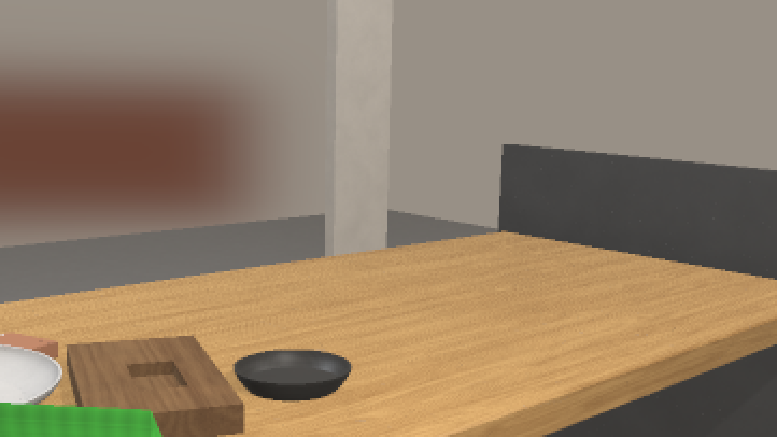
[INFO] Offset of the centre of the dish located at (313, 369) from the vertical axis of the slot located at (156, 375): 9.7 centimetres
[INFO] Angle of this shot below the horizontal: 9 deg
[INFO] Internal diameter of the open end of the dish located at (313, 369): 8.1 centimetres
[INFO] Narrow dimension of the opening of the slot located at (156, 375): 3.2 centimetres
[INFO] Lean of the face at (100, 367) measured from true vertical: 90 deg
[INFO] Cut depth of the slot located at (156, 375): 1.0 centimetres
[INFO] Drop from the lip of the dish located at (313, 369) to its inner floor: 1.2 centimetres
